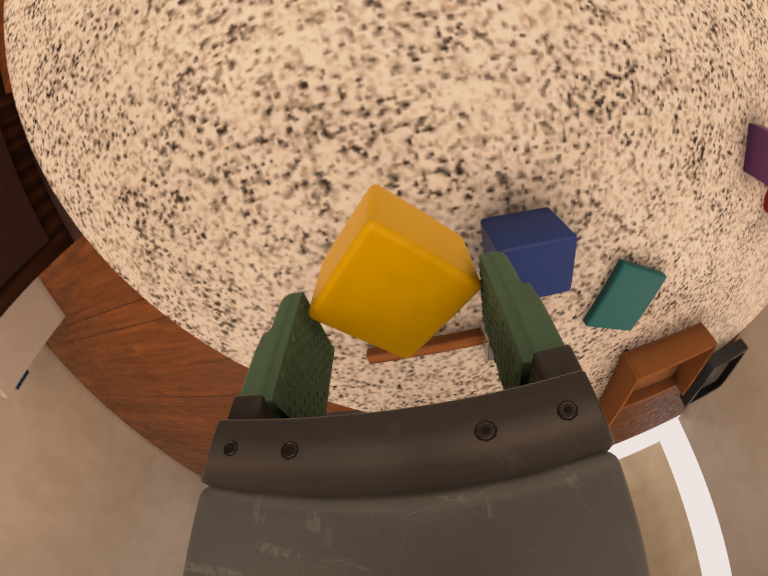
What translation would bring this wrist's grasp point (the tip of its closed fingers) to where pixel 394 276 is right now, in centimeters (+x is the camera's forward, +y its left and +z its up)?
(-2.3, 0.2, 1.2)

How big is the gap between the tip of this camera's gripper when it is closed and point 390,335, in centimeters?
1.2

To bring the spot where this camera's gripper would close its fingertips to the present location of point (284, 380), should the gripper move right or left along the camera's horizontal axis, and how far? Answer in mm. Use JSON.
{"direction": "left", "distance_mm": 38}

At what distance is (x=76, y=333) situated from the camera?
4.986 ft

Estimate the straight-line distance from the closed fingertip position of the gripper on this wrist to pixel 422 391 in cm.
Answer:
26.9

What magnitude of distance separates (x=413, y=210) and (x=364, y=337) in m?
0.06

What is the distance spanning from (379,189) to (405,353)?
7.0cm

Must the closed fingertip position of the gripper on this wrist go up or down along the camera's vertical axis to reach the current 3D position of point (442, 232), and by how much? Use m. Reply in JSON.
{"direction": "up", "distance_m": 0.031}

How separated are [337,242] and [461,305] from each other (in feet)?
0.19

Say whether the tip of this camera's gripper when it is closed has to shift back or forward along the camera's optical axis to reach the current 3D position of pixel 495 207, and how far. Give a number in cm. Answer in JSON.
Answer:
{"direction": "forward", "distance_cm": 9.2}

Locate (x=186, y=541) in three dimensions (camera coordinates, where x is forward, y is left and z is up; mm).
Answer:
(2497, 2540, -3260)

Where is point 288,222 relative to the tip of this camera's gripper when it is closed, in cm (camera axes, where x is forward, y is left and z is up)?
(10.2, 8.0, 5.9)

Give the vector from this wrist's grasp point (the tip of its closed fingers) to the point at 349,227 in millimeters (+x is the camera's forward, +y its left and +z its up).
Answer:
(-9, 20, 32)

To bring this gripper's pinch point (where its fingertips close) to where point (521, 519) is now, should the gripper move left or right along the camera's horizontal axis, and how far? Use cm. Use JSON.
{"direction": "right", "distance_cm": 1.7}

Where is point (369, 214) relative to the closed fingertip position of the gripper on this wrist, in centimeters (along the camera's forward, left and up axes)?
(-3.0, 1.1, 3.3)

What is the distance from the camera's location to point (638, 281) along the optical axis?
249 millimetres

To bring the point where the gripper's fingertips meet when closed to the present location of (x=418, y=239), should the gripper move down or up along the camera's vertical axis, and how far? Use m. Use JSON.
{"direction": "up", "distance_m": 0.025}

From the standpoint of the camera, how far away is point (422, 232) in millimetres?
113

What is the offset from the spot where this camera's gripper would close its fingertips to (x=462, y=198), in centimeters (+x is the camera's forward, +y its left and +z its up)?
(8.9, -5.2, 7.5)

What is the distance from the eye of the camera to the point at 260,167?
8.05 inches
